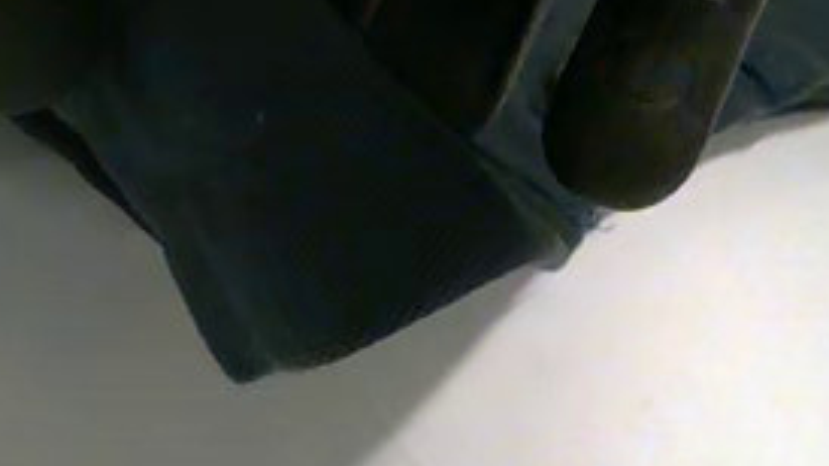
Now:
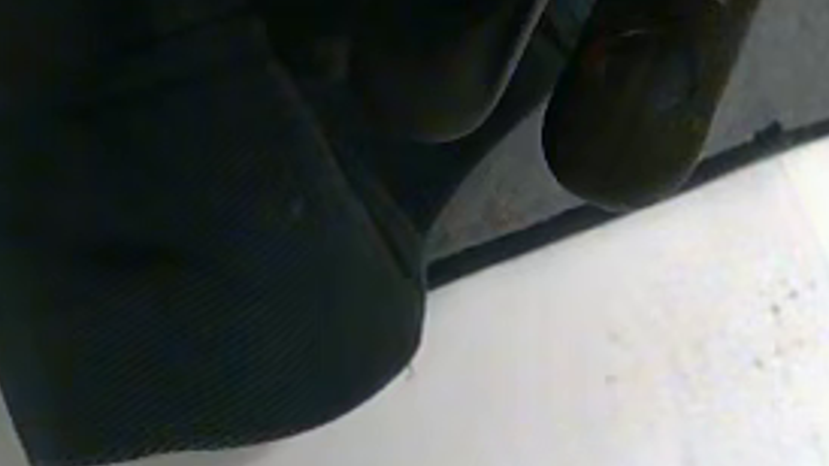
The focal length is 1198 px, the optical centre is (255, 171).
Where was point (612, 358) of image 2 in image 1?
out of view
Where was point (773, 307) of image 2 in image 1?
out of view
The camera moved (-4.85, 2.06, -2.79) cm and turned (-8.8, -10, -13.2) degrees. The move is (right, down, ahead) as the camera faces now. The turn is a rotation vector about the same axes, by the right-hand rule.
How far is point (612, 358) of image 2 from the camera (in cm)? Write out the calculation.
In image 1: out of view, so can't triangulate
Estimated depth ≈ 17.5 cm
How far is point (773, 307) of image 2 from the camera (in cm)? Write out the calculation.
In image 1: out of view, so can't triangulate
Estimated depth ≈ 19.8 cm
